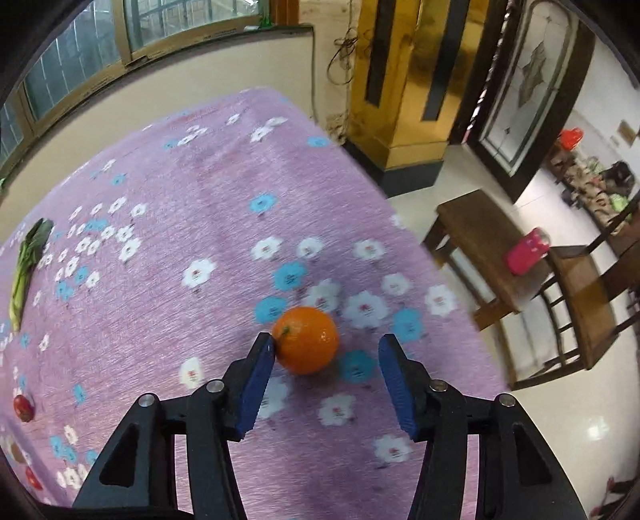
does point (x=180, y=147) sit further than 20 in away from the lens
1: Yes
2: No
2
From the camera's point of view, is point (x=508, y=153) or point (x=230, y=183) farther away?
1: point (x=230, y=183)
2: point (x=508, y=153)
2
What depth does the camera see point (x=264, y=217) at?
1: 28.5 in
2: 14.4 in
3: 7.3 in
3
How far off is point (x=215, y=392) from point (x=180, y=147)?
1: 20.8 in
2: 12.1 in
2
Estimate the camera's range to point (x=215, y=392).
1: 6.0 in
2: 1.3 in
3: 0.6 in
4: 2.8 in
4
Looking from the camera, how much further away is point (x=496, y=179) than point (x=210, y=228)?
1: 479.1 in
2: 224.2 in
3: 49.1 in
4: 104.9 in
3
